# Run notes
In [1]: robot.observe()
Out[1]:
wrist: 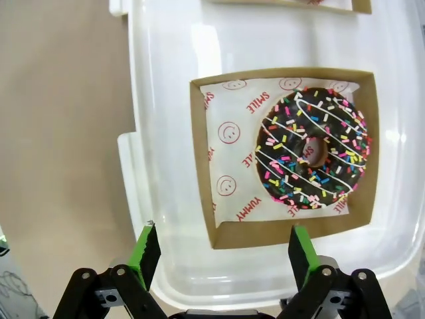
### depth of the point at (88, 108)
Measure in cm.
Approx. 19.9cm.

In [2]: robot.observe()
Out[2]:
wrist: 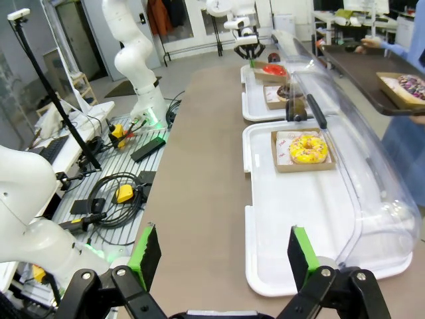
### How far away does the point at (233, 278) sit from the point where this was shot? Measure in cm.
Approx. 39.0cm.

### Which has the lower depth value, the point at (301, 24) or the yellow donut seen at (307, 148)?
The yellow donut seen at (307, 148).

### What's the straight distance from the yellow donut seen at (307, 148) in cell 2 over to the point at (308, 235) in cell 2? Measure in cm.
Approx. 21.9cm.

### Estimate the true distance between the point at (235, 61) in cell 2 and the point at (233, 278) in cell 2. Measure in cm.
Approx. 359.1cm.

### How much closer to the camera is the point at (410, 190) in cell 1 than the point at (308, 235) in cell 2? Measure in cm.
21.0cm.

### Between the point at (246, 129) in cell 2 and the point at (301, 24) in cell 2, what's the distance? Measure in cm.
Approx. 407.5cm.

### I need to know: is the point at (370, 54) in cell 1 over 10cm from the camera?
Yes.

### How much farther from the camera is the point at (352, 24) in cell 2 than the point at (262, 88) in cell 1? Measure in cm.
205.7cm.

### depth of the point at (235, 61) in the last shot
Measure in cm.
Approx. 347.8cm.

